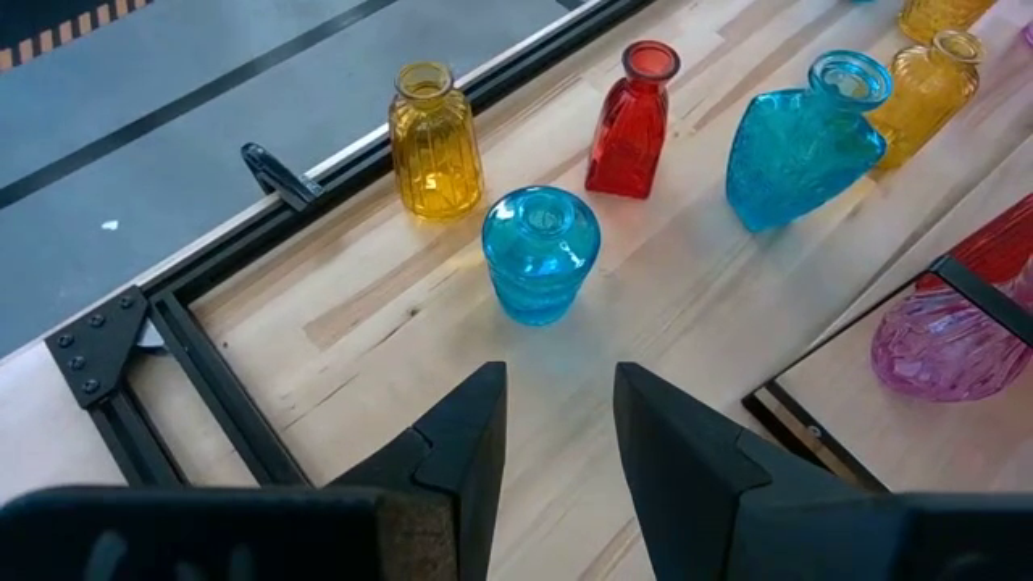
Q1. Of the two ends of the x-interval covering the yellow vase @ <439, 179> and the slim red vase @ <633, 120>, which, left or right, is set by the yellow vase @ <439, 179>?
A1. left

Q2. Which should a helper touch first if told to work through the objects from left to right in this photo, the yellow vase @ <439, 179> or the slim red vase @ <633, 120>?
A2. the yellow vase

